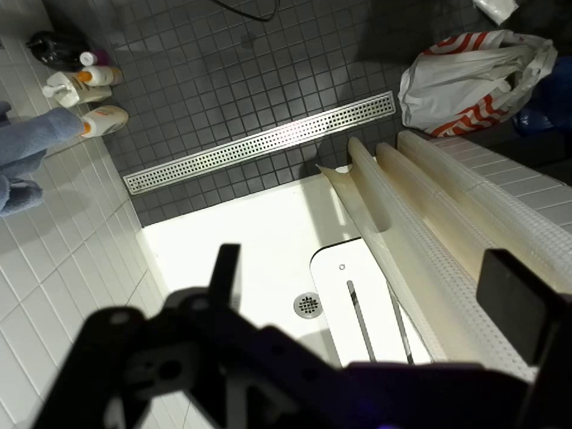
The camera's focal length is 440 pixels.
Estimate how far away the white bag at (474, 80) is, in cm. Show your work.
Physical size ≈ 49.0 cm
Endpoints: (399, 99), (555, 60)
Apparent size = sqrt((555 - 399)^2 + (99 - 60)^2) = 161 px
Depth = focal length * physical size / apparent size = 440 * 49.0 / 161 = 133.9 cm
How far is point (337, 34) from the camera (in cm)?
148.0
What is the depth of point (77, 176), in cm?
132.9
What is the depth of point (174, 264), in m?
1.78
